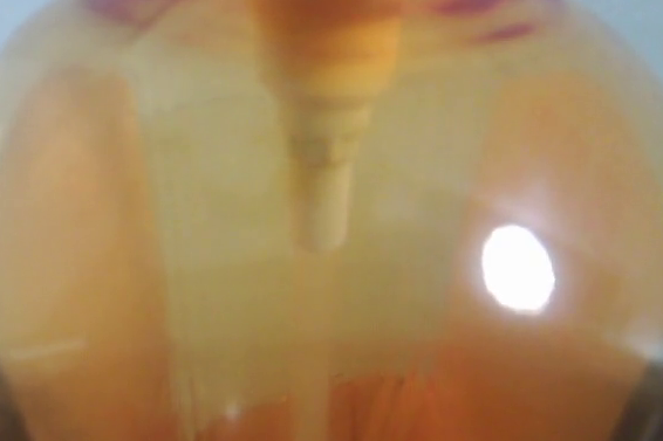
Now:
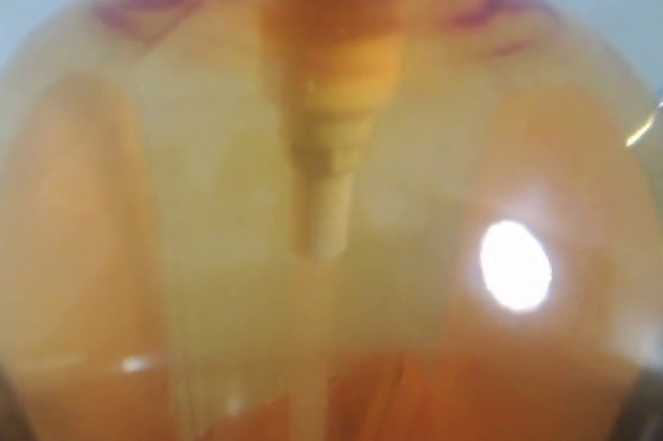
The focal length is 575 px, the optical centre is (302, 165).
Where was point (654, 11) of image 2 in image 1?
out of view
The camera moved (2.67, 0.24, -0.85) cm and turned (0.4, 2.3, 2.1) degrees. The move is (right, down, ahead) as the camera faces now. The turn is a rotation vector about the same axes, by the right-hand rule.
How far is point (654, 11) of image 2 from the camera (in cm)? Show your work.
In image 1: out of view, so can't triangulate
Depth by eye ≈ 35.7 cm
